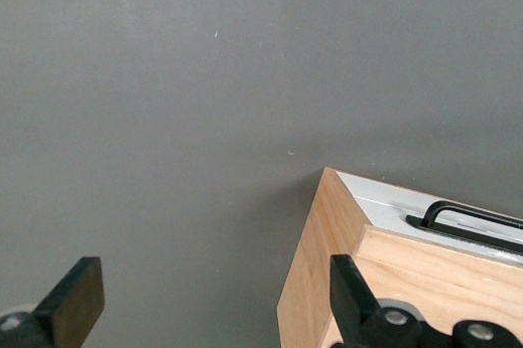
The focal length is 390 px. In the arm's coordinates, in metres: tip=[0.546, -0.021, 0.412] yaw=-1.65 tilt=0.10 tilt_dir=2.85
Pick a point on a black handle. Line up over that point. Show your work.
Black handle: pixel (436, 207)
Going straight down, the gripper lands at: (240, 123)
Offset right in the image ≈ 0.221 m
Offset up in the image ≈ -0.074 m
Image right, in the arm's axes = (cos(yaw), sin(yaw)) = (cos(-1.65), sin(-1.65)) = (-0.079, -0.997)
Image up, in the arm's axes = (-sin(yaw), cos(yaw)) = (0.997, -0.079)
Move = offset right · image right + offset up · image up = 0.221 · (-0.079, -0.997) + (-0.074) · (0.997, -0.079) = (-0.091, -0.214) m
Goal = tip + move = (0.546, -0.021) + (-0.091, -0.214) = (0.455, -0.235) m
Length of the move = √((-0.091)² + (-0.214)²) = 0.233 m
Lined up to begin with (within 0.02 m)? 0.233 ≥ 0.02, so no
